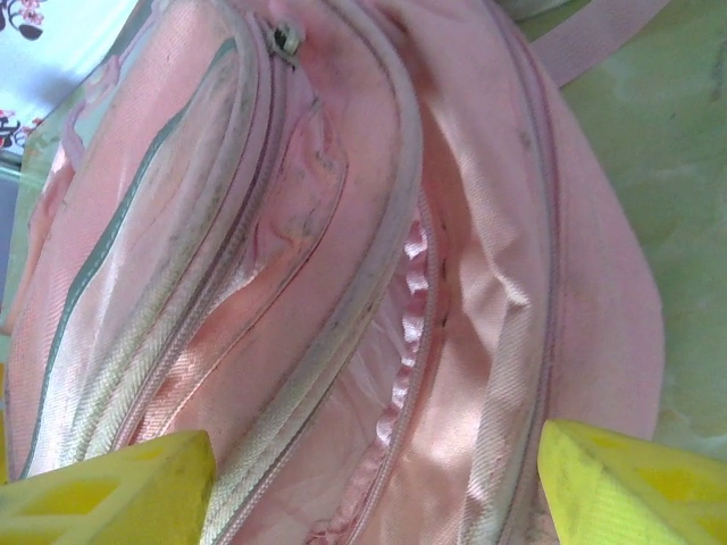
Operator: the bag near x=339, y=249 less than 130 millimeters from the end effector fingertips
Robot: yes
